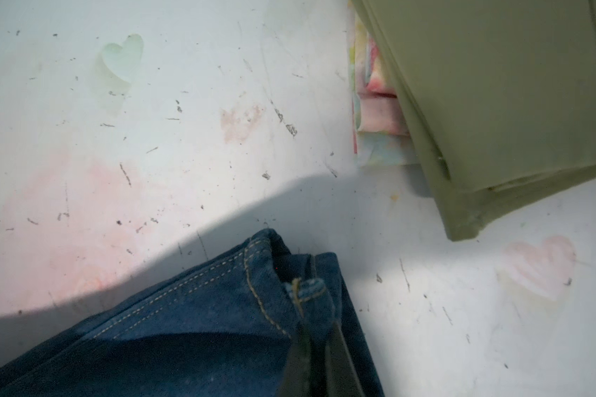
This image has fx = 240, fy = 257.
If you tore the picture into two strips with a vertical tear separating the folded pastel floral skirt at pixel (377, 120) from the folded olive-khaki skirt at pixel (502, 84), which strip would the folded pastel floral skirt at pixel (377, 120) be on, the right or left strip?
=> left
From the camera's view, which of the two is not the leftmost: the folded olive-khaki skirt at pixel (502, 84) or the folded pastel floral skirt at pixel (377, 120)?
=> the folded olive-khaki skirt
